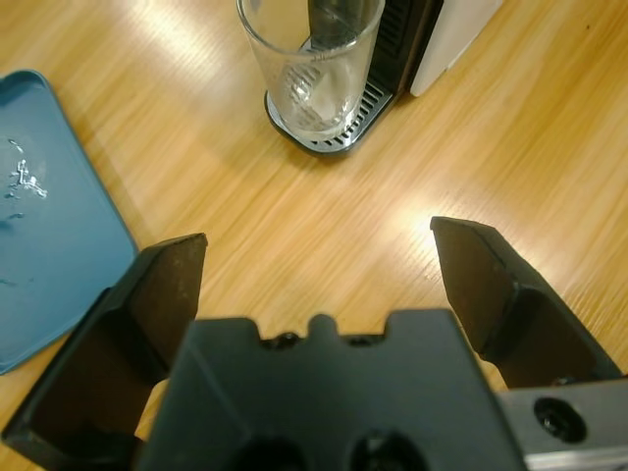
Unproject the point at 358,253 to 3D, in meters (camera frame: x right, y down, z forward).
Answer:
(0.030, -0.001, 0.231)

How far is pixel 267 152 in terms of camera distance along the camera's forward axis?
245mm

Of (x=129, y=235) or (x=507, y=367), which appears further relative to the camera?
(x=129, y=235)

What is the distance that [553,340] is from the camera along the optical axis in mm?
67

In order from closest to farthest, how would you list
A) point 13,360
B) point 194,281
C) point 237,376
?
1. point 237,376
2. point 194,281
3. point 13,360

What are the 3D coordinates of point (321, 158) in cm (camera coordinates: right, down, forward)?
(0.1, -8.0, 24.2)

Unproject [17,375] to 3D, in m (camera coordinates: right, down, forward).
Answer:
(-0.247, 0.098, 0.227)

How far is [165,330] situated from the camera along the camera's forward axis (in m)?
0.086

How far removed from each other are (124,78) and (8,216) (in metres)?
0.158

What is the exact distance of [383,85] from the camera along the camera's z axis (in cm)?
22.2

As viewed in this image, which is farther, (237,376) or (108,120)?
(108,120)

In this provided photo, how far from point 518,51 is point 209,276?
1.068 ft

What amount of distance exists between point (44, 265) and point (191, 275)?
0.226m

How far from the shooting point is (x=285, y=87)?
6.49 inches

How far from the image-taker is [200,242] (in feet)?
0.370

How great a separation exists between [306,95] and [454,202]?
142mm

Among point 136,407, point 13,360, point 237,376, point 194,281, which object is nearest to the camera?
point 237,376

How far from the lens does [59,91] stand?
0.853 ft

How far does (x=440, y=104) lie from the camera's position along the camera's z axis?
244 millimetres

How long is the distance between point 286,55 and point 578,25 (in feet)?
0.976

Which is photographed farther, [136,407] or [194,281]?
[194,281]

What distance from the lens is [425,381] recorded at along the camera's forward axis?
0.152ft

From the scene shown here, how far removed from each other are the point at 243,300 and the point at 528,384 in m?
0.192
